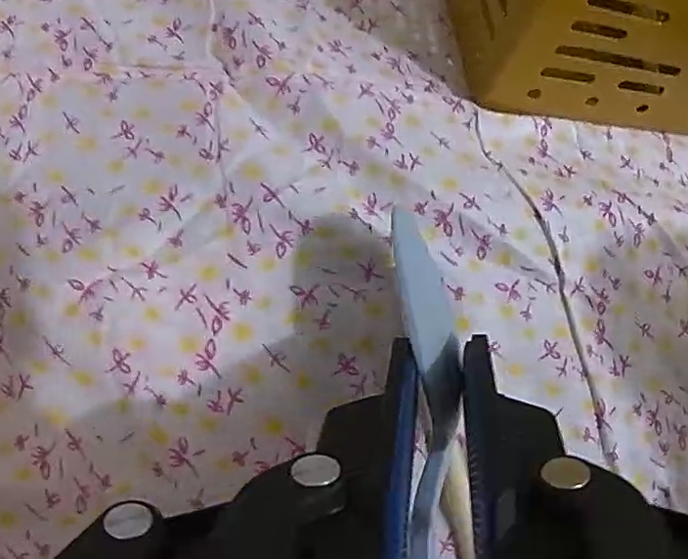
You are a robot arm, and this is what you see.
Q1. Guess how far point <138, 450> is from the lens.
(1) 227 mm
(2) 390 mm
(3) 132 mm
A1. (3)

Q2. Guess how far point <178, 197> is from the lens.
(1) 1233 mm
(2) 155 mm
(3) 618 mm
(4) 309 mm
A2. (2)

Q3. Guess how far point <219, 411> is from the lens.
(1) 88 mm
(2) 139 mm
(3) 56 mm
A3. (2)

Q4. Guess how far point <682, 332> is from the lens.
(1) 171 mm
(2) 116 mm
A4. (1)

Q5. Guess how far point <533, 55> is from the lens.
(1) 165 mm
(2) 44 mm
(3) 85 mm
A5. (1)

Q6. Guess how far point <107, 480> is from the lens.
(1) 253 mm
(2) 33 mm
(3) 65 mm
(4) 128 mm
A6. (4)

